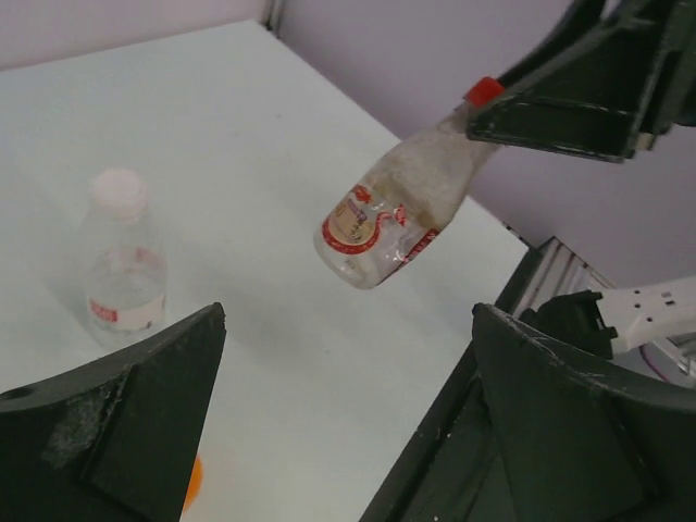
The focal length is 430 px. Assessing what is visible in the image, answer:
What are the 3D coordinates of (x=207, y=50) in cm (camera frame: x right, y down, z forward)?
(-25.3, -37.4, 73.7)

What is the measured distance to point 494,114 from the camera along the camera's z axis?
22.4cm

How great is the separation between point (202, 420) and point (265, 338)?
1.199ft

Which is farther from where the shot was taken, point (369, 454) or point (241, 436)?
point (369, 454)

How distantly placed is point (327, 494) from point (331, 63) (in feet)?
2.60

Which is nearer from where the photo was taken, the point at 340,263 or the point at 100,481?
the point at 100,481

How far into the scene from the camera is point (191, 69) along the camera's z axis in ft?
2.29

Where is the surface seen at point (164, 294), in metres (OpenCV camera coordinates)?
(-0.166, 0.027, 0.375)

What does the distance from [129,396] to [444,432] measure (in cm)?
47.2

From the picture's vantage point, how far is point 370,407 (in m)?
0.49

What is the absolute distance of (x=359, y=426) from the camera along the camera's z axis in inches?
18.51

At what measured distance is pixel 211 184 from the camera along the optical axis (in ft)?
1.91

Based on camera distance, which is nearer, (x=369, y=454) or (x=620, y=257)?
(x=369, y=454)

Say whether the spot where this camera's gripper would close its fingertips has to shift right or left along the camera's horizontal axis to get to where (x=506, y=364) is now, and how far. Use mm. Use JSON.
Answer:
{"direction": "right", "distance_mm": 44}

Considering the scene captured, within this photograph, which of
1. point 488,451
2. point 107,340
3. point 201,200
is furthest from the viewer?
point 201,200

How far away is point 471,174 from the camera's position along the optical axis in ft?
0.80

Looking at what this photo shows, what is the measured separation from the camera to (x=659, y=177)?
0.65 metres

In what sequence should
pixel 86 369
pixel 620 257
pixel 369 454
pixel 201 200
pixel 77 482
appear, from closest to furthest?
1. pixel 77 482
2. pixel 86 369
3. pixel 369 454
4. pixel 201 200
5. pixel 620 257

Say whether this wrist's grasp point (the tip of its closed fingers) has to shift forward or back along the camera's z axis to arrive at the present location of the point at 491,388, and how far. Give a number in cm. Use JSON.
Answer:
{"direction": "back", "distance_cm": 2.1}

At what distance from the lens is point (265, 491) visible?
403mm

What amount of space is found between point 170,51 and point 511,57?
564 mm

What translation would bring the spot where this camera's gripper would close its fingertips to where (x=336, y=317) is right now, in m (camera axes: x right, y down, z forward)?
(-0.017, 0.049, 0.388)

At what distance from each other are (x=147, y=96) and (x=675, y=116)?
65.0 centimetres

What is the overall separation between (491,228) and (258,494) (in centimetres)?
55.7

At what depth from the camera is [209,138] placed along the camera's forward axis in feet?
2.05

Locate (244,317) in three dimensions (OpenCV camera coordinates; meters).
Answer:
(-0.125, 0.061, 0.493)

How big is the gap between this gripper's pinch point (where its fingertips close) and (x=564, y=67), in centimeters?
17.1
